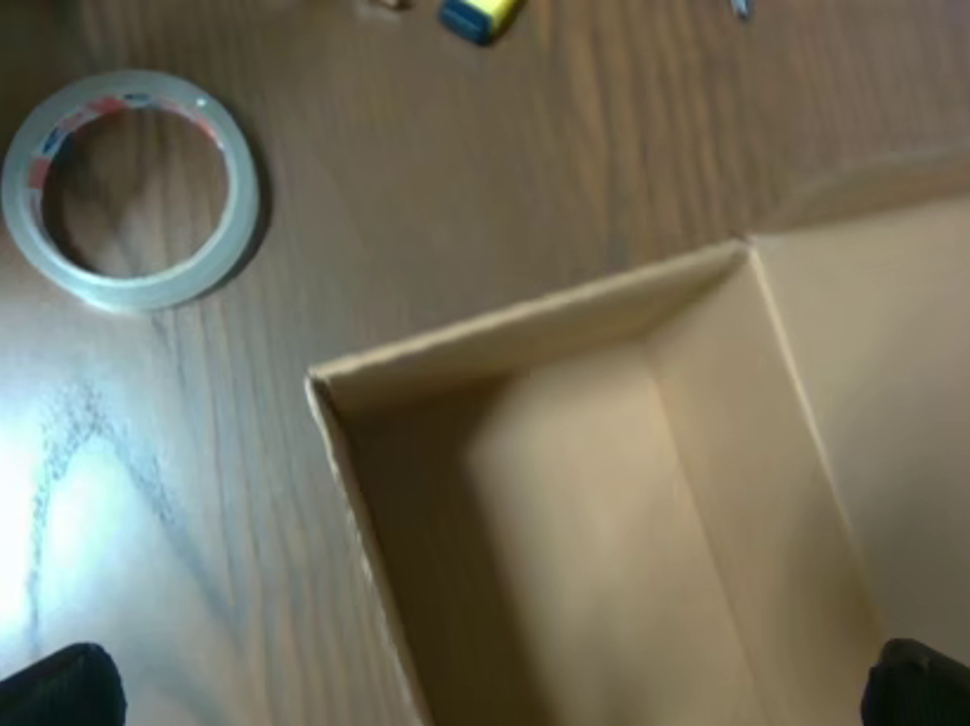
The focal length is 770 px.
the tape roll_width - 0.097 m
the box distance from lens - 0.234 m
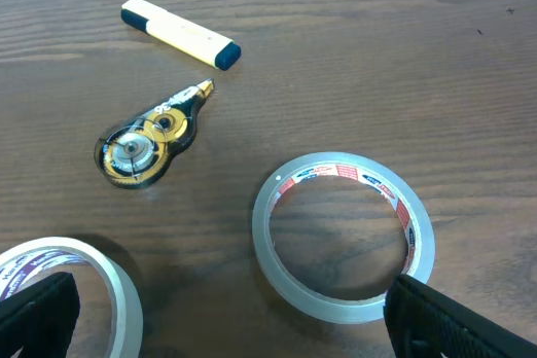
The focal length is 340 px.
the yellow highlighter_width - 0.024 m
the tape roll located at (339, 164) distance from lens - 0.200 m
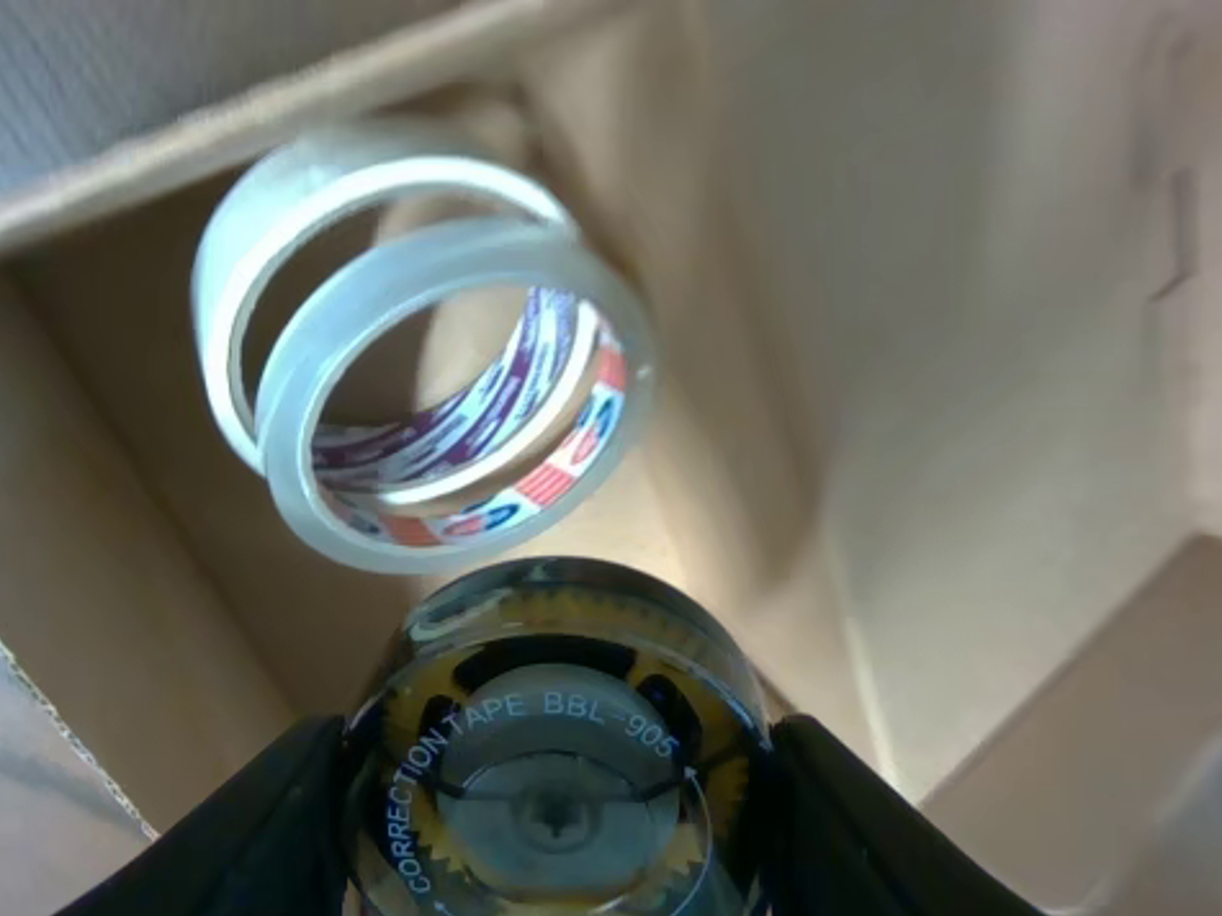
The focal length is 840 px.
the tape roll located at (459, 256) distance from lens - 0.165 m
